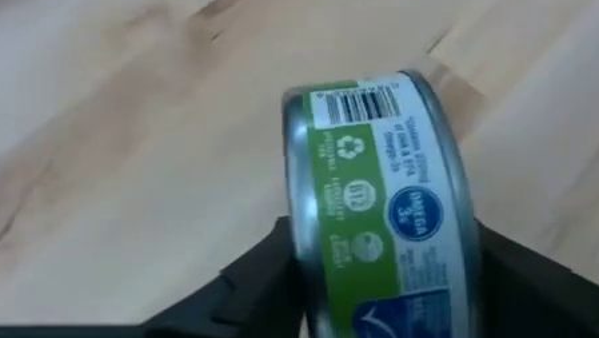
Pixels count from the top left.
whether the flat round metal tin at (383, 242) is farther from the viewer than pixel (503, 31)
No.
Under 0.4 m from the camera, pixel (487, 169)?
Yes.
how much farther is pixel (498, 94) compared to pixel (230, 285)
Around 0.117 m.
For this image, determine the depth of pixel (40, 163).
Around 0.186 m.
Estimate the camera's range to pixel (28, 66).
Around 0.206 m.
Give the depth of pixel (592, 213) relative to the camera.
Around 0.165 m.
